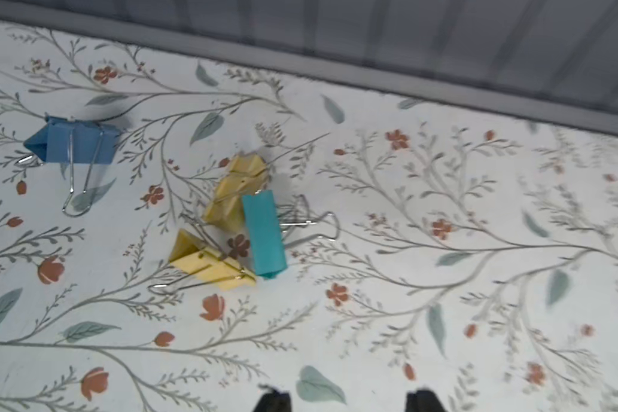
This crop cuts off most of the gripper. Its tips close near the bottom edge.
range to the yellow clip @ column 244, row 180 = 27 cm
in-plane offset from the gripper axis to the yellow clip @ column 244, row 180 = Left by 7 cm, down by 3 cm
